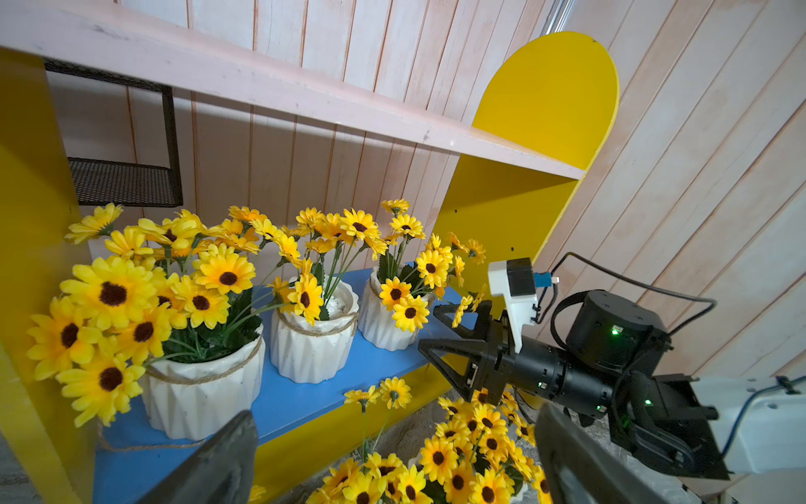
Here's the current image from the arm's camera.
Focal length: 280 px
I need to know which of the sunflower pot at pixel [194, 396] and the blue board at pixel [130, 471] is closer to the gripper fingertips.
Options: the blue board | the sunflower pot
the sunflower pot
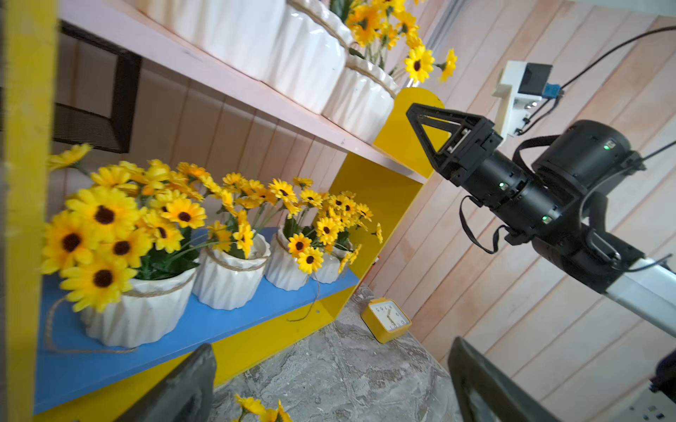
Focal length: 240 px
I need to know which of the blue board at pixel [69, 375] and the twine at pixel [379, 82] is closer to the gripper fingertips.
Options: the twine | the blue board
the blue board
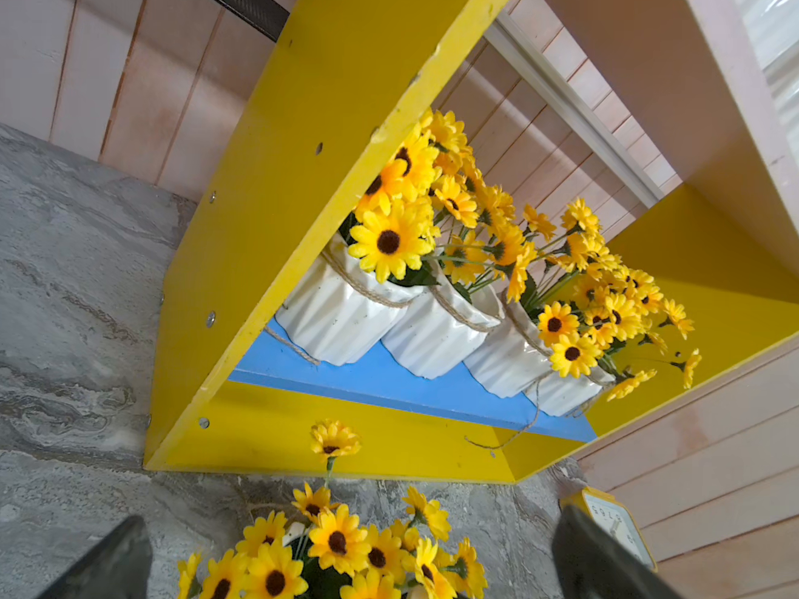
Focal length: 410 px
I need to know which of the twine at pixel [352, 280] and the blue board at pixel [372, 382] is closer to the gripper fingertips.
Options: the blue board | the twine
the twine
